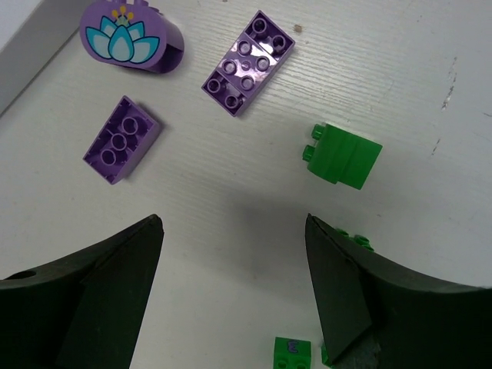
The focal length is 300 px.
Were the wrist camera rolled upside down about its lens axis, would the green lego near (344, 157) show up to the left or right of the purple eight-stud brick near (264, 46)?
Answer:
left
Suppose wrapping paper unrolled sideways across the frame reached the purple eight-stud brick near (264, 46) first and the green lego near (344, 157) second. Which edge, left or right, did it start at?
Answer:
left
